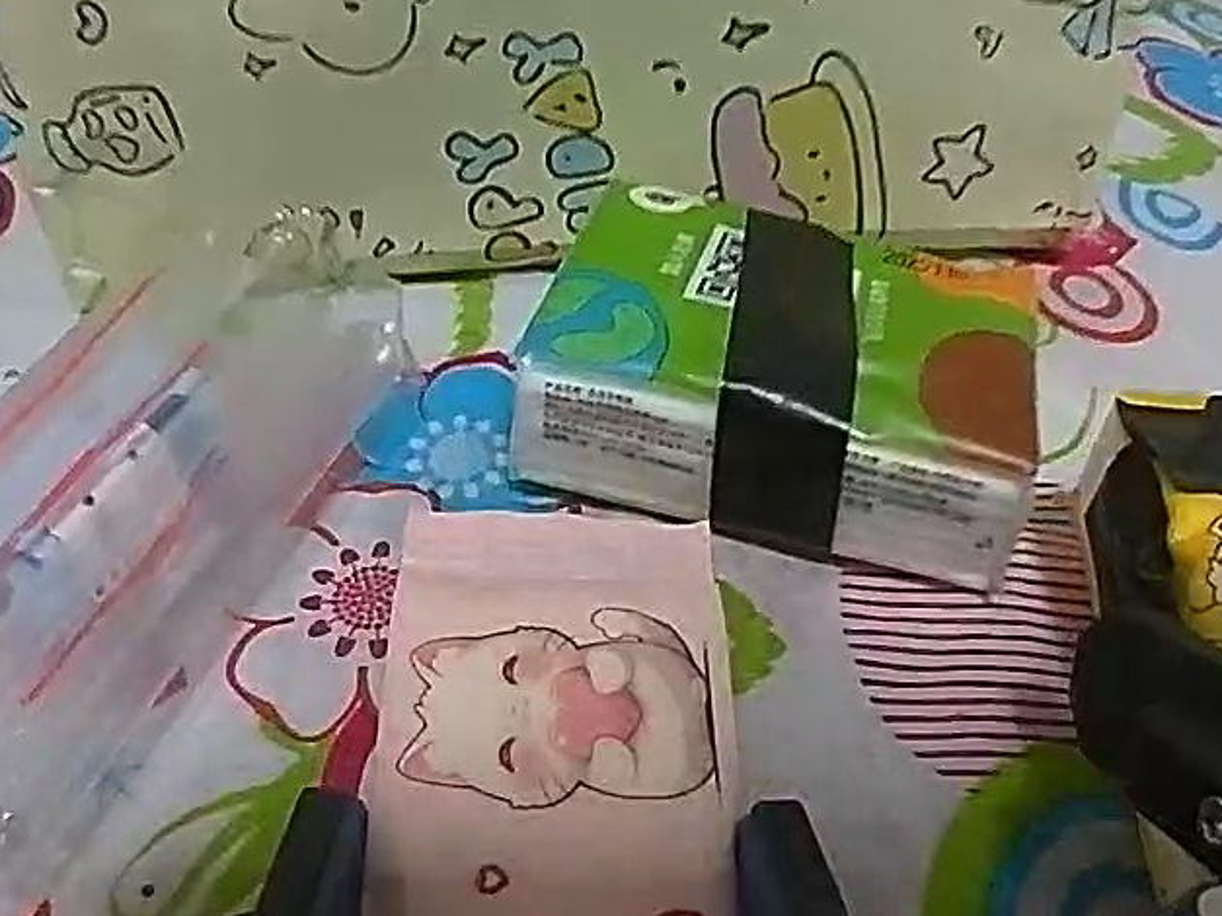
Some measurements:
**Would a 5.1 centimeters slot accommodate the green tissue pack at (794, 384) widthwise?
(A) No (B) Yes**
A

